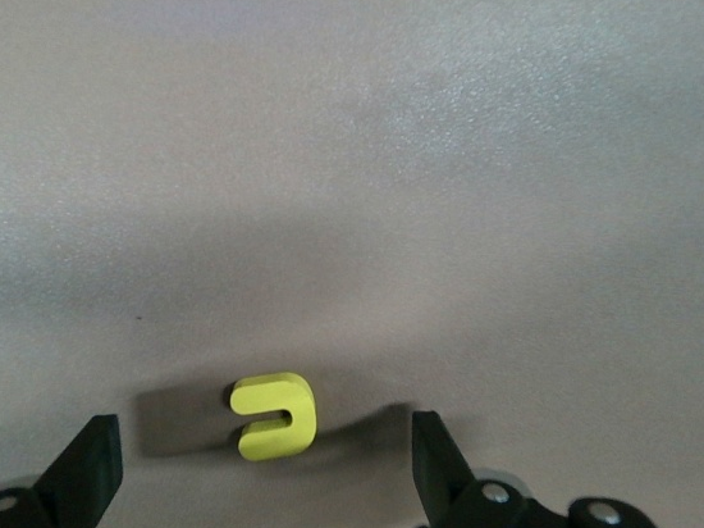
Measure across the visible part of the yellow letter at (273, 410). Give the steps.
True size ~ 2.5 cm
Endpoints: (268, 374), (281, 456)
Size in the image = sqrt((281 - 268)**2 + (456 - 374)**2) = 83 px
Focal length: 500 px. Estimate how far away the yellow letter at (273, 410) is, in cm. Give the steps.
Distance from the camera = focal length * true size / size in the image = 500 * 2.5 / 83 = 15.1 cm
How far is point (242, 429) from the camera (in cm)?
15.4
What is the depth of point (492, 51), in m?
0.143
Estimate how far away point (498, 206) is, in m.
0.147
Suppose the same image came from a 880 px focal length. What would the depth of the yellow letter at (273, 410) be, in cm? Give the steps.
Distance from the camera = focal length * true size / size in the image = 880 * 2.5 / 83 = 26.5 cm
